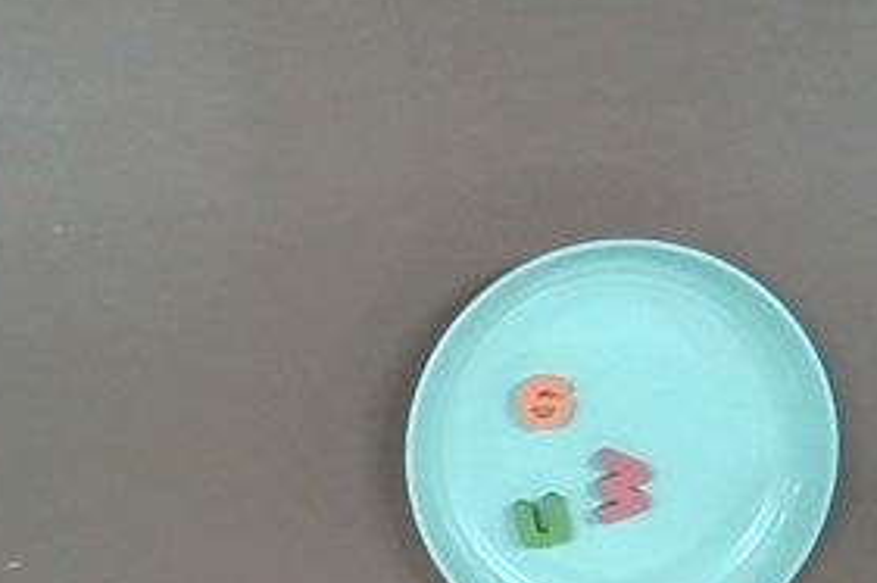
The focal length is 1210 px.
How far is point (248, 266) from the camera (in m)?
0.564
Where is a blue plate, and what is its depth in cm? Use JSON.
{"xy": [650, 353], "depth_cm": 56.6}
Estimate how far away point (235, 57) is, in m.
0.549
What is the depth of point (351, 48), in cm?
54.8
